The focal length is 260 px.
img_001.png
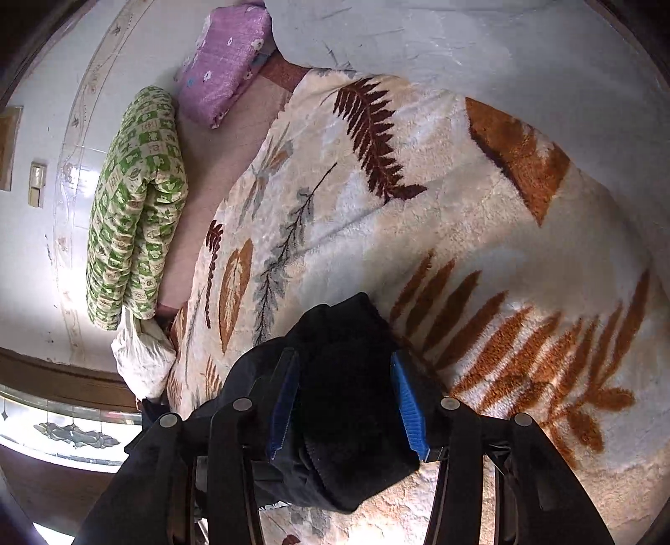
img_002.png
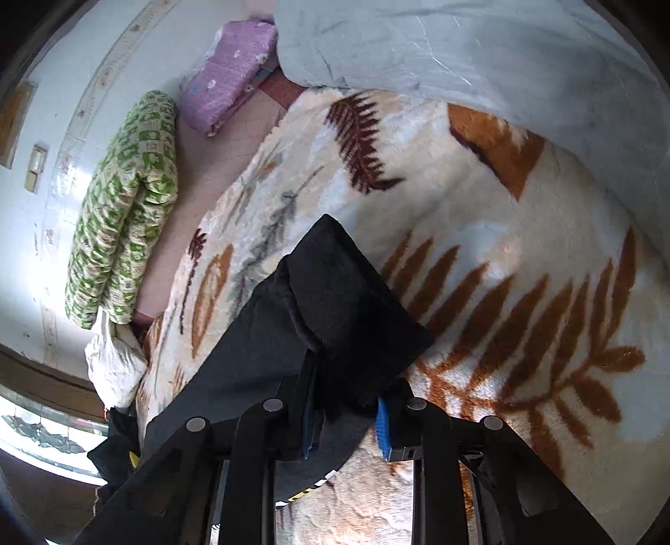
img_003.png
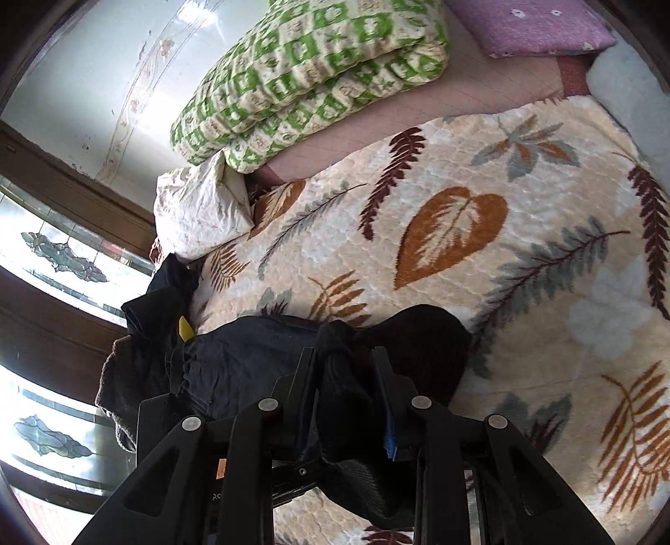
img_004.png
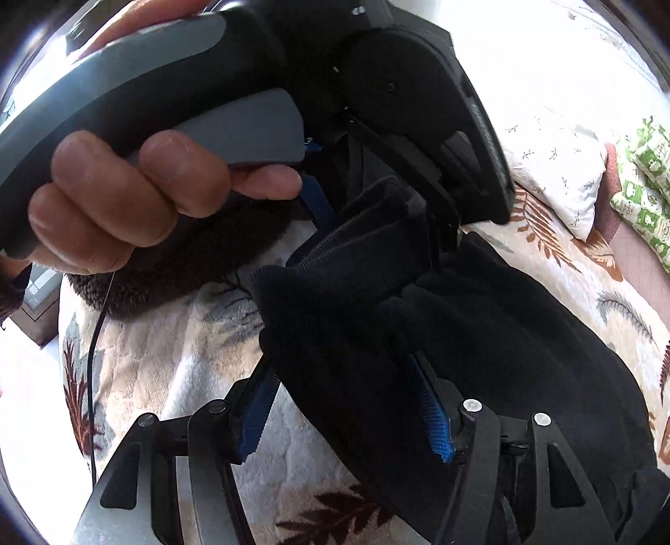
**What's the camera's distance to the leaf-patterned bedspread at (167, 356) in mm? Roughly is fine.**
132 mm

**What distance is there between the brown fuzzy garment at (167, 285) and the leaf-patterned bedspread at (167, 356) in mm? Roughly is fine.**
59 mm

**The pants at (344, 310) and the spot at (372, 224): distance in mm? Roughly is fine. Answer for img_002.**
74 mm

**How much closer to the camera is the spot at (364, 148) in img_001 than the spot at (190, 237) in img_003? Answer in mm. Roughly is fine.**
373 mm

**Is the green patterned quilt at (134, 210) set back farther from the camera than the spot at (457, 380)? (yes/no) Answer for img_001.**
yes

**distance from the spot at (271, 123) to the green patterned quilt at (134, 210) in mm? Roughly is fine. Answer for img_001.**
296 mm

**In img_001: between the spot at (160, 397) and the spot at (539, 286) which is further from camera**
the spot at (160, 397)

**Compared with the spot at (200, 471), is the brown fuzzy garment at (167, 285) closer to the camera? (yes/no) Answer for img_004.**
no

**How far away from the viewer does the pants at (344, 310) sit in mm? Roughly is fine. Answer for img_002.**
119 mm

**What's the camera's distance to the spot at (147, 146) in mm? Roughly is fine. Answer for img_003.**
728 mm

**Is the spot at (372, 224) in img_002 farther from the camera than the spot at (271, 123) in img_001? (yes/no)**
no

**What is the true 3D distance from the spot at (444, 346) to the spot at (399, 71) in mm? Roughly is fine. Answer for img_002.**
193 mm

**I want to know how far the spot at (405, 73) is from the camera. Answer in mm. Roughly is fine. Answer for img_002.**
140 mm

